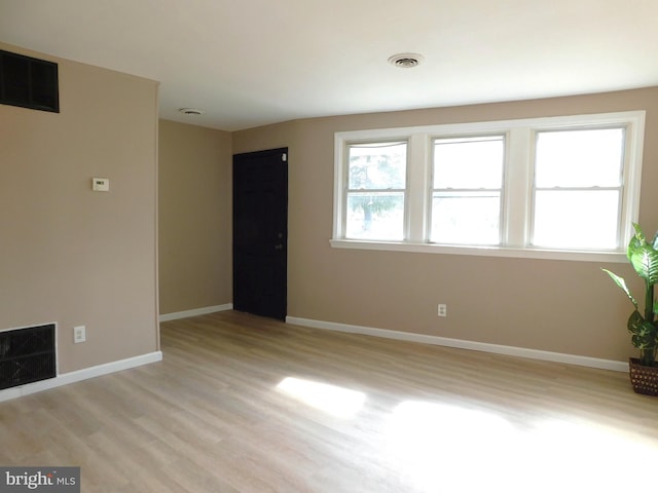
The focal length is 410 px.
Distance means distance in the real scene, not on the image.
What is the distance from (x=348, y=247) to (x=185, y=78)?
2.34 metres

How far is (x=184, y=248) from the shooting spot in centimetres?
515

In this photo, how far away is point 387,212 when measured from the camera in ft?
14.8

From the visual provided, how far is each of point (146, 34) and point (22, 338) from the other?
2239 millimetres

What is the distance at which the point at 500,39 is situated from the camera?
8.22 feet

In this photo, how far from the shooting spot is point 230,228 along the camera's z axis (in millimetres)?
5672

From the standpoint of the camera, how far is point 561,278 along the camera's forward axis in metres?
3.69

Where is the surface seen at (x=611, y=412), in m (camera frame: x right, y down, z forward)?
(1.93, 1.13, 2.78)

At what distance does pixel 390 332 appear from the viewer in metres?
4.45

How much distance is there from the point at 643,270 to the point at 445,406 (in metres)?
1.82

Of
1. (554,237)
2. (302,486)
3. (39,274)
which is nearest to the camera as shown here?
(302,486)

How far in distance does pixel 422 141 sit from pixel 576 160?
1.42 metres

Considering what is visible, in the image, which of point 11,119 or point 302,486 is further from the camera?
point 11,119

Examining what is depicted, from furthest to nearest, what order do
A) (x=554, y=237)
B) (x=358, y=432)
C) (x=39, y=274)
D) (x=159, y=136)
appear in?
(x=159, y=136)
(x=554, y=237)
(x=39, y=274)
(x=358, y=432)

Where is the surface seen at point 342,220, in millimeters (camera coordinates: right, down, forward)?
(162, -305, 4746)

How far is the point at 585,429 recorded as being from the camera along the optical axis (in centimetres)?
254

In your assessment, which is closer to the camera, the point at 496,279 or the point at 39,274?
the point at 39,274

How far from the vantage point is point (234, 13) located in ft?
7.40

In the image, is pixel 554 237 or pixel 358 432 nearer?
pixel 358 432

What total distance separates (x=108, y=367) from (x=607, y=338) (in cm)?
425

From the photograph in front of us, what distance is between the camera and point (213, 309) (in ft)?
18.0

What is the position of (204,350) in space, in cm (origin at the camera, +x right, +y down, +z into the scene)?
(-121, 101, 394)

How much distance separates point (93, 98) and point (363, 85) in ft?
7.04
